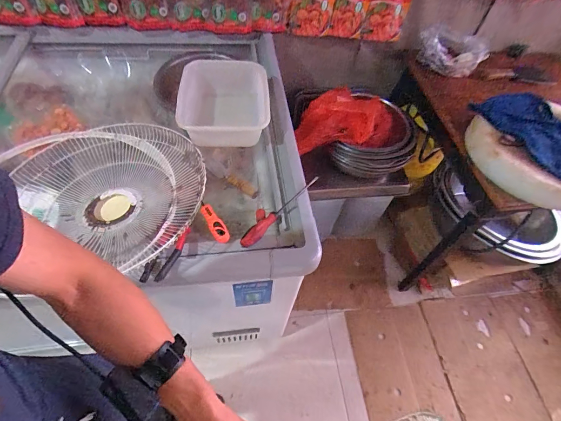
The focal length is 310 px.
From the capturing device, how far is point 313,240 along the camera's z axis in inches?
27.39

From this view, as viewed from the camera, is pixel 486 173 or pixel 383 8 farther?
pixel 383 8

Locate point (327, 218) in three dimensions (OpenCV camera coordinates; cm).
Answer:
(20.2, 3.4, 135.4)

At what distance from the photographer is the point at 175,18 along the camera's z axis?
1.105 meters

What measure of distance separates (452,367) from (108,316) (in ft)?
4.527

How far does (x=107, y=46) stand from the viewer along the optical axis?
1147mm

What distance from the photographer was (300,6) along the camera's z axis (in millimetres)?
1188

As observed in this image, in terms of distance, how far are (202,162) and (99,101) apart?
716mm

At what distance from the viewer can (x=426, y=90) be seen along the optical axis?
4.242 feet

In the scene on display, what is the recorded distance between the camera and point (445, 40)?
1.152 meters

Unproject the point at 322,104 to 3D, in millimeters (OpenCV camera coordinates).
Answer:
(155, -386, 1145)

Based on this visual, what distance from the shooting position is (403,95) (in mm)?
1373

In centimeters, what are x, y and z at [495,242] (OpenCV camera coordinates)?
(86.1, 12.8, 125.1)

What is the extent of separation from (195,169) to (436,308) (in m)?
1.256

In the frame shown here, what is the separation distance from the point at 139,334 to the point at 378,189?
1.085 m

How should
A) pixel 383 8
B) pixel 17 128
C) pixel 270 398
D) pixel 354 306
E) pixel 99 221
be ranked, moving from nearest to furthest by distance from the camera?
pixel 99 221, pixel 17 128, pixel 383 8, pixel 270 398, pixel 354 306

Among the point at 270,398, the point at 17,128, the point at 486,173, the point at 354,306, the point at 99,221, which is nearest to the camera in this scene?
the point at 99,221

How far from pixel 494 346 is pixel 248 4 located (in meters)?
1.657

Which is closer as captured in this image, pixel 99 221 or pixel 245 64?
pixel 99 221

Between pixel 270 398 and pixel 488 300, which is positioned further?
pixel 488 300

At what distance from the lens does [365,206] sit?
1.387m

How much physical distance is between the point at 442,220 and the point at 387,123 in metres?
0.563

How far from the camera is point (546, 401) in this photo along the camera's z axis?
1231 mm
